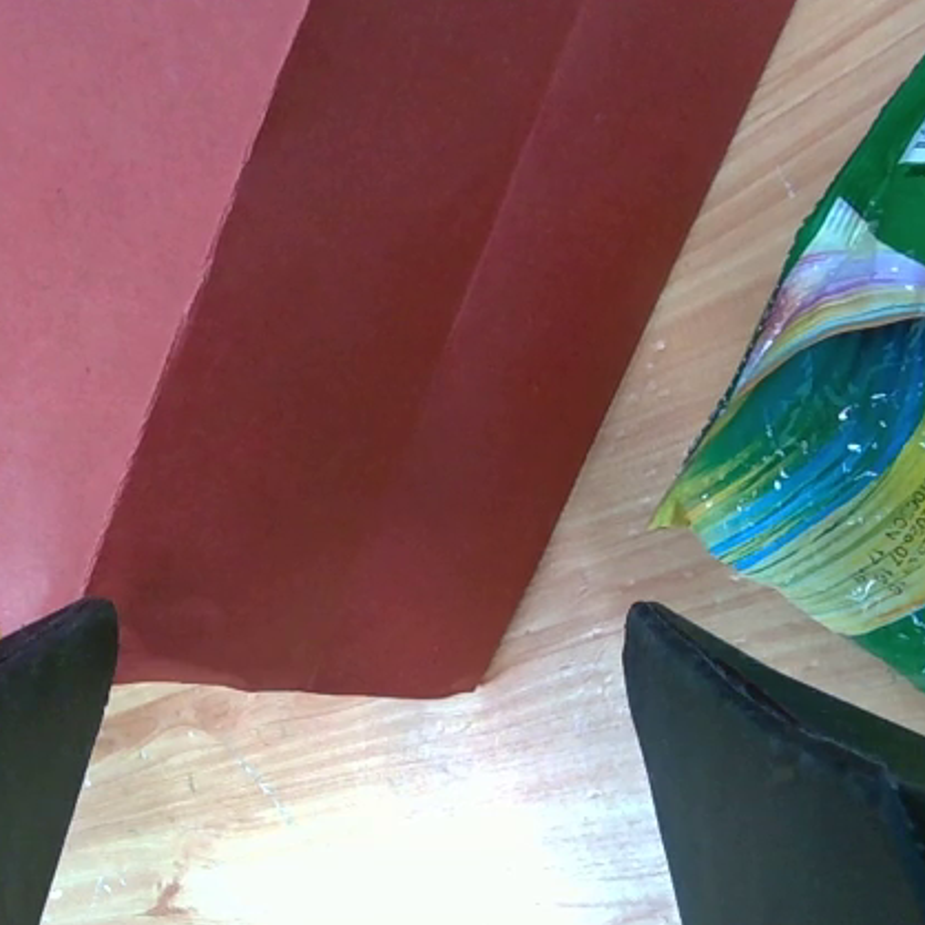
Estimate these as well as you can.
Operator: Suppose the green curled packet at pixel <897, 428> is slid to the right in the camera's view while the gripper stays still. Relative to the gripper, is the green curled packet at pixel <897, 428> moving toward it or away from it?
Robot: away from it
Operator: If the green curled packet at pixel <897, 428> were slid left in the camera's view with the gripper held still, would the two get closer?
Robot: yes
